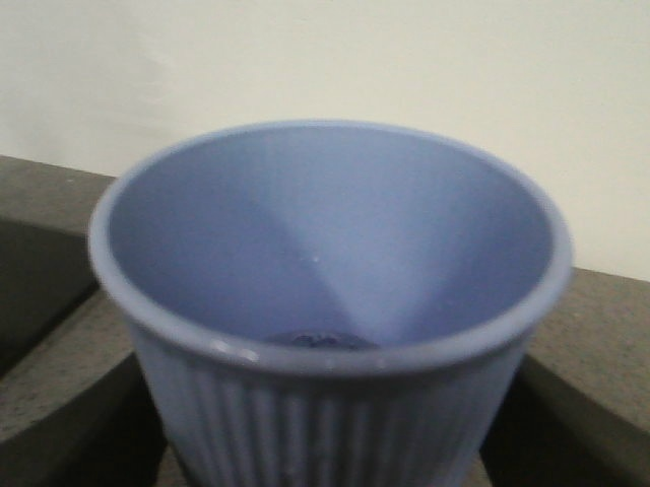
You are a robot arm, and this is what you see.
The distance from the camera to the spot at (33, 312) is 25.9 cm.
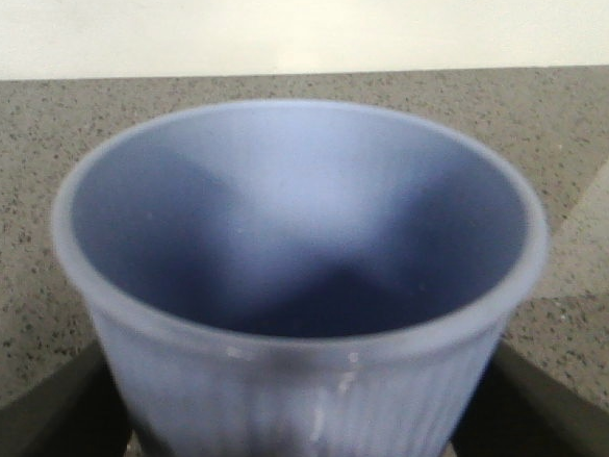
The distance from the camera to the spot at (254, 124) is 11.1 cm.
